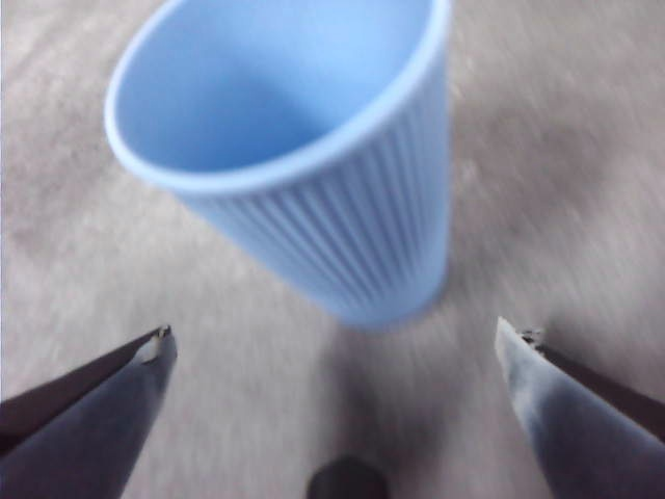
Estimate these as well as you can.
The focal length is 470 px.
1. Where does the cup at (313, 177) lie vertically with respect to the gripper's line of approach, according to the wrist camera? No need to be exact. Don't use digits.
Five centimetres up
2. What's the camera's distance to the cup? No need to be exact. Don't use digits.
Eight centimetres
